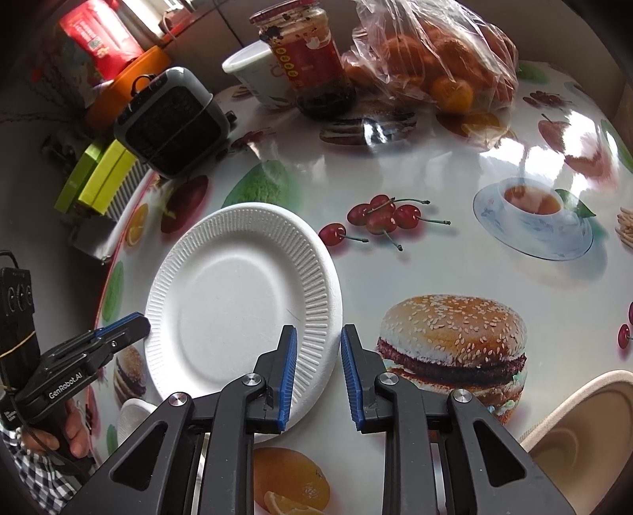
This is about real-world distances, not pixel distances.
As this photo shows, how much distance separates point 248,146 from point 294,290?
0.636 ft

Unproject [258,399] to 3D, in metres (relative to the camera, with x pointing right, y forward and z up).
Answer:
(-0.020, 0.073, -0.045)

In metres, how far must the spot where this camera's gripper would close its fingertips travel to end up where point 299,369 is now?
0.02

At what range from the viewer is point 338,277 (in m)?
0.15

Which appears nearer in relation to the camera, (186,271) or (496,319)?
(496,319)

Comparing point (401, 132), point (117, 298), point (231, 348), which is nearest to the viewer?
point (231, 348)

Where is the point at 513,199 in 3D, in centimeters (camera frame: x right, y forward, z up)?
(13.9, 12.4, 4.9)

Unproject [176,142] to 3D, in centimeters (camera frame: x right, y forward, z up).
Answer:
(-16.8, 22.9, 15.3)

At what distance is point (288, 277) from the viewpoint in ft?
0.52

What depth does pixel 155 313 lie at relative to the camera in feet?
0.59

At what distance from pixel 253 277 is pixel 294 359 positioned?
3.33 inches

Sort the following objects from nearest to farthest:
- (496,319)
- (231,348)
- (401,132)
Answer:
(496,319) < (231,348) < (401,132)

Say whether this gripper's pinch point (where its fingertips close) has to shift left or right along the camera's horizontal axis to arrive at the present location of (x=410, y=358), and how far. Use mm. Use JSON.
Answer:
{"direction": "right", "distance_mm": 50}

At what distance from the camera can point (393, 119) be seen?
18.9cm

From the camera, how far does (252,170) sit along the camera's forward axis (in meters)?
0.23

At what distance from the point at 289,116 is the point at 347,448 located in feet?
1.05

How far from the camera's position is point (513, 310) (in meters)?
0.10

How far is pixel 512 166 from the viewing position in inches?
5.19

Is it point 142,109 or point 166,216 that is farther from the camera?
point 166,216

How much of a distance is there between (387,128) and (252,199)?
0.457 ft

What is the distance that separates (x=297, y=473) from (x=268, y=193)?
0.711 ft

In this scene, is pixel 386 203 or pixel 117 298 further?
pixel 117 298

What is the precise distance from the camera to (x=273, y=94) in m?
0.24

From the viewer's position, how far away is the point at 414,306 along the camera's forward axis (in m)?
0.13

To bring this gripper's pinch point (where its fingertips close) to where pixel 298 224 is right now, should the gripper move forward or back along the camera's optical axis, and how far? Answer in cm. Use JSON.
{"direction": "forward", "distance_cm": 2.8}

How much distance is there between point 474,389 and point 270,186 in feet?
0.71

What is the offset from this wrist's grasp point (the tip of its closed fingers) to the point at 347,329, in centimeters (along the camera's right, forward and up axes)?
(1.4, -1.2, 0.7)
